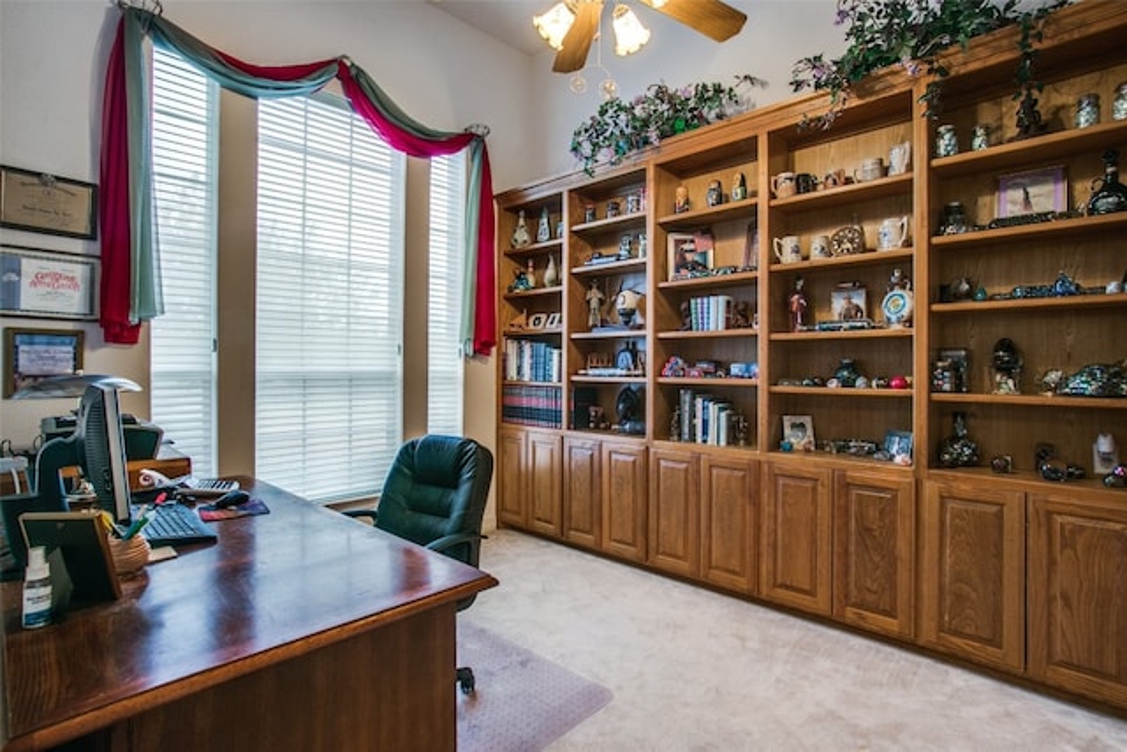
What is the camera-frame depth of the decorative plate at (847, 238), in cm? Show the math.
Opposite edges: (829, 240), (865, 240)
True size parallel to the image plane ≈ 18.0 cm
Size in pixels = 865 - 829 = 36 px
Focal length ≈ 590 px
Distance from the camera = focal length * true size / size in pixels = 590 * 18.0 / 36 = 295.0 cm
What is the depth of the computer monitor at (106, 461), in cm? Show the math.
Opposite edges: (101, 381), (114, 521)
True size parallel to the image plane ≈ 36.5 cm
Size in pixels = sqrt((114 - 101)^2 + (521 - 381)^2) = 141 px
Distance from the camera = focal length * true size / size in pixels = 590 * 36.5 / 141 = 152.7 cm
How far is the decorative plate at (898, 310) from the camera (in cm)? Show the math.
Opposite edges: (897, 289), (897, 326)
True size parallel to the image plane ≈ 17.2 cm
Size in pixels = 326 - 289 = 37 px
Distance from the camera = focal length * true size / size in pixels = 590 * 17.2 / 37 = 274.3 cm
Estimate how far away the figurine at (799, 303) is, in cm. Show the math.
Opposite edges: (795, 278), (801, 330)
True size parallel to the image plane ≈ 27.3 cm
Size in pixels = sqrt((801 - 795)^2 + (330 - 278)^2) = 52 px
Distance from the camera = focal length * true size / size in pixels = 590 * 27.3 / 52 = 309.8 cm
